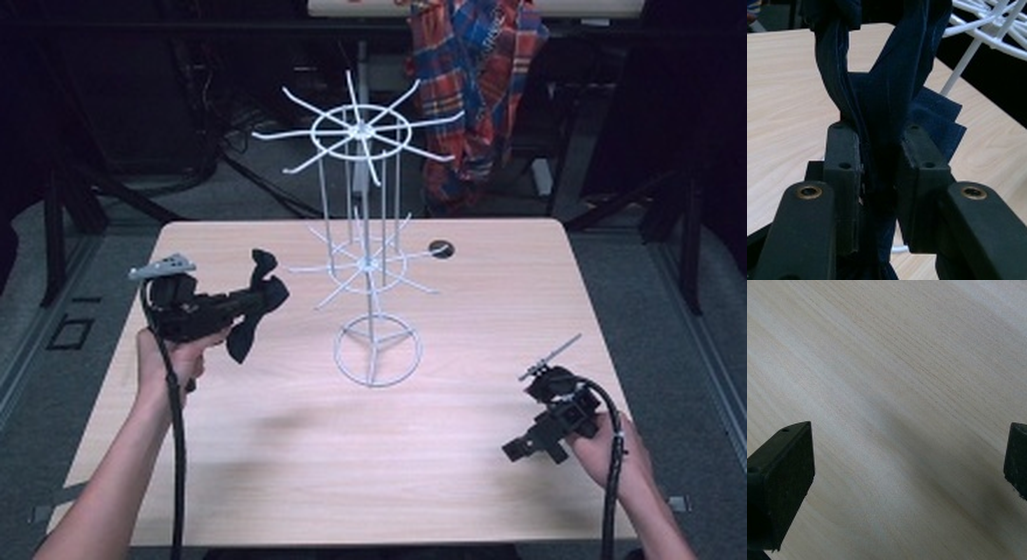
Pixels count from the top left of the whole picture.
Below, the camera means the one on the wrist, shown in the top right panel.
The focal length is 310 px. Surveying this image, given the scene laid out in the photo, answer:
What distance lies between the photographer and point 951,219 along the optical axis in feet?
0.242

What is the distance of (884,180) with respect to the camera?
10.5 cm

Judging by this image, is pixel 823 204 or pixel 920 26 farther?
pixel 920 26

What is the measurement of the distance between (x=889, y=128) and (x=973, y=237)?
48mm

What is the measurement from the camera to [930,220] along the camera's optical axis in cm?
8.6

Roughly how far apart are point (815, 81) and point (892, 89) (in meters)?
0.351

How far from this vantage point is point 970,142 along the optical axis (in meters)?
0.483

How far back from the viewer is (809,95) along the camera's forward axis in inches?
15.81

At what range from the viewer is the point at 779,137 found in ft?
1.081

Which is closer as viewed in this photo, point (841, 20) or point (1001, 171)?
point (841, 20)

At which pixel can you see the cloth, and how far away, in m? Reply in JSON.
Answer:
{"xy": [885, 82], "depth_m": 0.102}

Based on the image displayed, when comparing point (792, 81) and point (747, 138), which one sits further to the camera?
point (792, 81)

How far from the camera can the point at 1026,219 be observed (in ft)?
1.352

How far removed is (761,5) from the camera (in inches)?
37.69

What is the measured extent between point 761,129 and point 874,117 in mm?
259

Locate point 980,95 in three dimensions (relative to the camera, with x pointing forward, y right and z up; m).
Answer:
(0.617, 0.175, 0.084)

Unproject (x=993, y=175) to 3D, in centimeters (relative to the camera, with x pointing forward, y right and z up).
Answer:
(44.8, 14.5, -5.0)

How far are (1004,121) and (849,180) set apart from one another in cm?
54.8
